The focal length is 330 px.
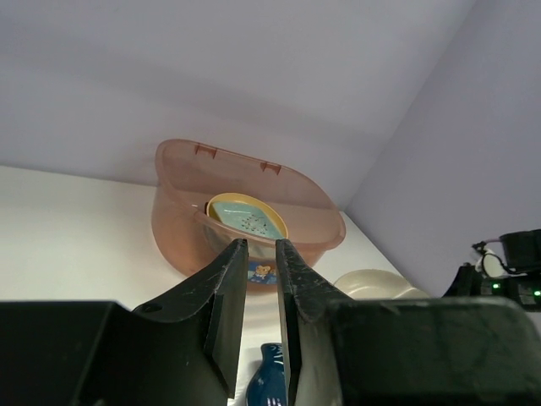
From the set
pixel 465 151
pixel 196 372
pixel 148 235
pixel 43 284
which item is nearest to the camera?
pixel 196 372

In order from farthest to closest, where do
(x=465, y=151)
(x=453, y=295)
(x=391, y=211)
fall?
(x=391, y=211) → (x=465, y=151) → (x=453, y=295)

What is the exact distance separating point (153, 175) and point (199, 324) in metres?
0.793

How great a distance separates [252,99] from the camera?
0.792 m

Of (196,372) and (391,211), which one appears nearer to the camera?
(196,372)

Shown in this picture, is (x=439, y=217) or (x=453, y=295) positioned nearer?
(x=453, y=295)

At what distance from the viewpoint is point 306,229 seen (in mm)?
815

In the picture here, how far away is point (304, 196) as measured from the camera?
0.846m

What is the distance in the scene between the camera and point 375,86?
3.054ft

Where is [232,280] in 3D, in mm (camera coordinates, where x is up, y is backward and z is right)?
(-23, -104, -13)

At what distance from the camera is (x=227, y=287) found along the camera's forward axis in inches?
3.71

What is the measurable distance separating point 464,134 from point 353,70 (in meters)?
0.341

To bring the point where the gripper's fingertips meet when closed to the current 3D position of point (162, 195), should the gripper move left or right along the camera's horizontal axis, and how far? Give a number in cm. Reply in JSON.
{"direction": "left", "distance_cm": 18.3}

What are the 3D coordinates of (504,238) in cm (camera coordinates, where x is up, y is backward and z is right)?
(-4.7, -51.2, 36.2)

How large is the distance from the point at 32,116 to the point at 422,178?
0.963 metres

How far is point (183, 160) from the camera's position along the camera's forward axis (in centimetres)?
74.0

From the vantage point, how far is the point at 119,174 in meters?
0.760

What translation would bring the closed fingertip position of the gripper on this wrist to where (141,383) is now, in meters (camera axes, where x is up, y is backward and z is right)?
(-0.008, 0.105, -0.012)

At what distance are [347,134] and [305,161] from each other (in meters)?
0.150

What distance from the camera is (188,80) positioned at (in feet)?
2.302

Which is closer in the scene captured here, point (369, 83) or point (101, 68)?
point (101, 68)

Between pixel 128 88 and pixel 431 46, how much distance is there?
81.4cm

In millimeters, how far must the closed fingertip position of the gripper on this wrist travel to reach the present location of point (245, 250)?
8

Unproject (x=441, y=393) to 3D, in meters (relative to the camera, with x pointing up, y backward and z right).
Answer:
(-0.016, -0.028, 0.015)

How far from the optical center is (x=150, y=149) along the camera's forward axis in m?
0.755

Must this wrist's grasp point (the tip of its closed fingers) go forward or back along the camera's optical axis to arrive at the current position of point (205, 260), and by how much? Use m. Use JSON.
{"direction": "forward", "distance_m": 0.428}

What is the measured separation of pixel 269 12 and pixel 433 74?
55.0 centimetres
